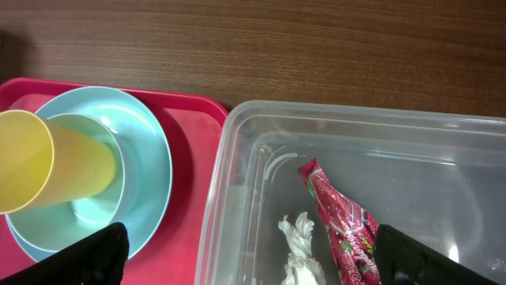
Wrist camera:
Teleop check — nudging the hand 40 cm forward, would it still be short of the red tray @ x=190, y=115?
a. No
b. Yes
a
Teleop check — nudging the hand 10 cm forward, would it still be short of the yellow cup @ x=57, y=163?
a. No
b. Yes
a
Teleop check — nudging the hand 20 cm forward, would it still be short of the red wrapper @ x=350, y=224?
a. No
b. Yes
a
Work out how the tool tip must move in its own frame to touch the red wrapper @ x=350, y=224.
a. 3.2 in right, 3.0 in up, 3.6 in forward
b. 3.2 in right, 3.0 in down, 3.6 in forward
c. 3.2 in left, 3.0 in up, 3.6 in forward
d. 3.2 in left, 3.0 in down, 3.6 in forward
b
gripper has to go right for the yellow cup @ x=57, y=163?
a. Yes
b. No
b
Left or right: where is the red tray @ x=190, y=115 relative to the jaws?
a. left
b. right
a
